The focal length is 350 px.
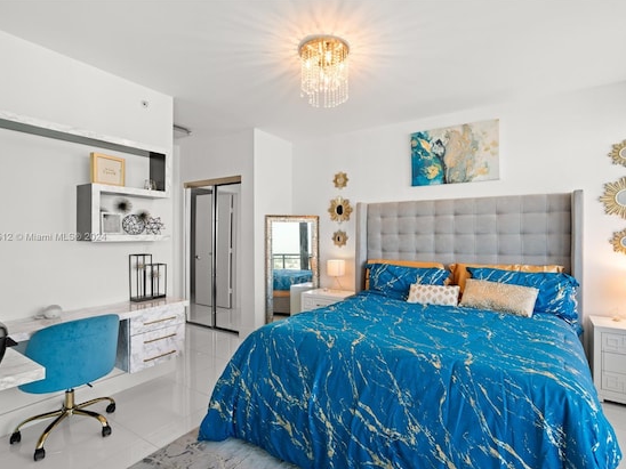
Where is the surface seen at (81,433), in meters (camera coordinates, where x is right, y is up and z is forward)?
(-1.54, -1.33, 2.42)

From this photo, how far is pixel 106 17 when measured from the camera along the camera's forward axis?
7.45 ft

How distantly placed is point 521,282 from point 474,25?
6.81 feet

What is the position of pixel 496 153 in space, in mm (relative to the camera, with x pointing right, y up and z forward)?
(1892, 834, 3588)

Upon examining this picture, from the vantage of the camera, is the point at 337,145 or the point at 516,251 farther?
the point at 337,145

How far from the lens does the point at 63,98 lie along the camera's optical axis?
2.76 m

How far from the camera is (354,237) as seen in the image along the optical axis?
453 centimetres

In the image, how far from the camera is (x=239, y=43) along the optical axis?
2.52m

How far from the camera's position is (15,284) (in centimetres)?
249

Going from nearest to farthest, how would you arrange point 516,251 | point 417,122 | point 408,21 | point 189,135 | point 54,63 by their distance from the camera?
point 408,21
point 54,63
point 516,251
point 417,122
point 189,135

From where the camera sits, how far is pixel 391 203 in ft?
13.7

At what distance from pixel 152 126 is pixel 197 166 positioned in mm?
1784

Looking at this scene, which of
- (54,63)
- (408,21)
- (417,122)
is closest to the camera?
(408,21)

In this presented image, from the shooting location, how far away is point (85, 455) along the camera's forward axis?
7.14ft

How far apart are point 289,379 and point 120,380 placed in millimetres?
1837

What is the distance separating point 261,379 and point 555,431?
5.07 ft

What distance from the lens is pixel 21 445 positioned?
2297mm

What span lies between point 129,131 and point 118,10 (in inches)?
44.9

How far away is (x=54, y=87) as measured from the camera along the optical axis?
2.71 metres

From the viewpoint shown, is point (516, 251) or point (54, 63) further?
point (516, 251)

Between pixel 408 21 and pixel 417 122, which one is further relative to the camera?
pixel 417 122

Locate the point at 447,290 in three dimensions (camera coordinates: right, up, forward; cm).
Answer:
(123, -51, 320)

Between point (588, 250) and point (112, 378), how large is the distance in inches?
170
